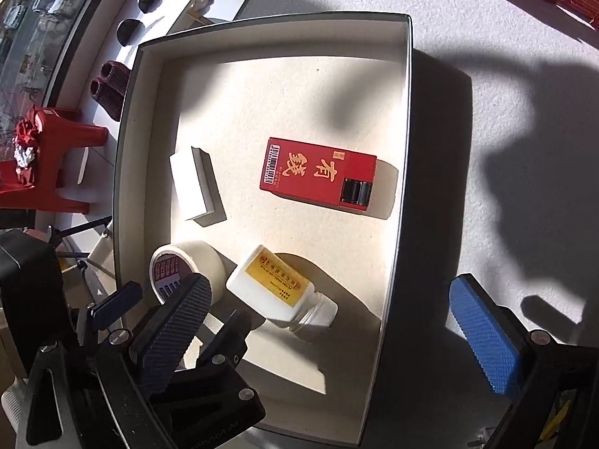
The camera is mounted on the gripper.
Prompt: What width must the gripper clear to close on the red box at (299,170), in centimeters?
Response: 3.2 centimeters.

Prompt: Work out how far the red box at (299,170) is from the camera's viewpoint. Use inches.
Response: 6.7 inches.

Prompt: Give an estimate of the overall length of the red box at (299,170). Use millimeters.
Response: 66 millimeters.

